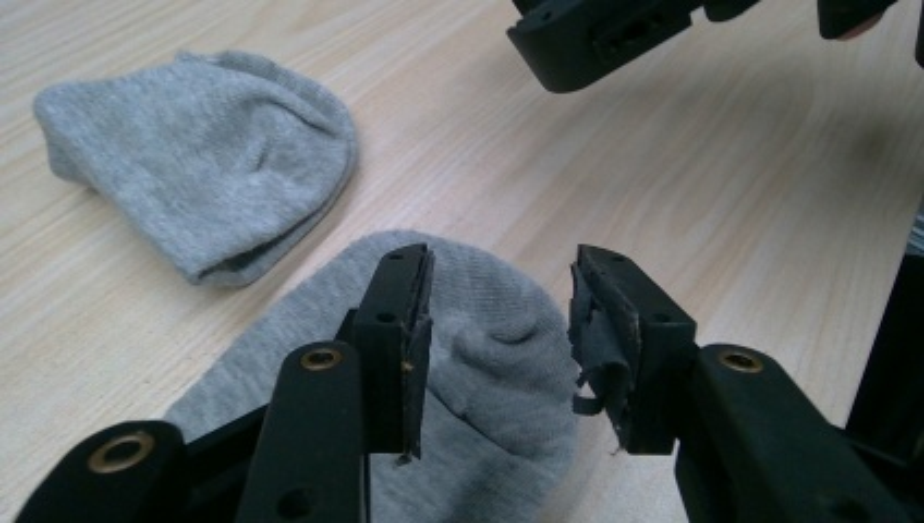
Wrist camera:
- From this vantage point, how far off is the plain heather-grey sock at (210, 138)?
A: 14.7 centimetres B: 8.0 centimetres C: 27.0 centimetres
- A
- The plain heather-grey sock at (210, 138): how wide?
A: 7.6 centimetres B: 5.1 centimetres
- A
